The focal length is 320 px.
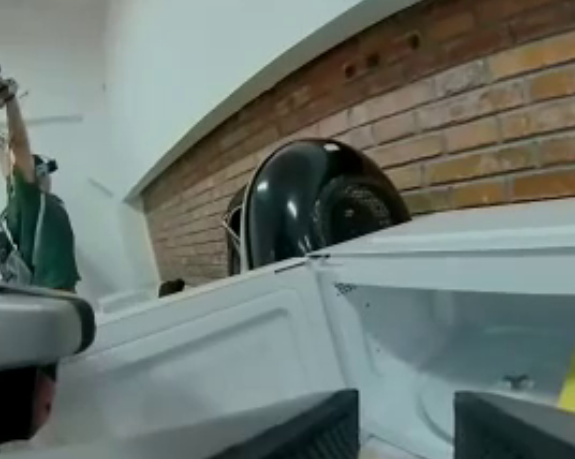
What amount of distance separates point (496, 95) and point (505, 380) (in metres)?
0.476

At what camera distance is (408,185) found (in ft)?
2.181

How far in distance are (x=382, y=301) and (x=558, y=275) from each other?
268 millimetres

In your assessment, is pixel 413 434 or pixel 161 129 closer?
pixel 413 434

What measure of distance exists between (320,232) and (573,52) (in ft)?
1.624

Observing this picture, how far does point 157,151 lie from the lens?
1.601 metres

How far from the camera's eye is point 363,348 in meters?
0.366

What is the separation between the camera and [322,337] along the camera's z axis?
0.345 metres

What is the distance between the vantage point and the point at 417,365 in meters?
0.409

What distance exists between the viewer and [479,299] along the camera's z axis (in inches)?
17.58

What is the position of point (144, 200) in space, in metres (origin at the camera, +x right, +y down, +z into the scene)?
(-1.125, -0.219, 2.654)

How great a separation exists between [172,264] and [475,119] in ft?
7.227

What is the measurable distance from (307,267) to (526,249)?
22.1cm

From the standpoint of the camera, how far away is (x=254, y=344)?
0.318m

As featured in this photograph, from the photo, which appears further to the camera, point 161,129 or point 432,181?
point 161,129

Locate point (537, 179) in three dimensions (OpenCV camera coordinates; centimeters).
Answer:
(41.4, -8.9, 43.2)

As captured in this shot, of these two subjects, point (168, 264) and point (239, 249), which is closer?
point (239, 249)

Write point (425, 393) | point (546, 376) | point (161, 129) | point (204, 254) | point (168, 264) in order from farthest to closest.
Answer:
point (168, 264) → point (204, 254) → point (161, 129) → point (425, 393) → point (546, 376)

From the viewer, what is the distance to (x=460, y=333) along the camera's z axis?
44.9 cm

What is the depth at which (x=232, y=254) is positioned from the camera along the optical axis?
0.591 m

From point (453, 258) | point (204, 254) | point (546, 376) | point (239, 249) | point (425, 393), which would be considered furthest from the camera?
point (204, 254)

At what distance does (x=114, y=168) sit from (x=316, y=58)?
224.0cm

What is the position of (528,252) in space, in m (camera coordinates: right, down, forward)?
(0.140, 0.015, 0.155)
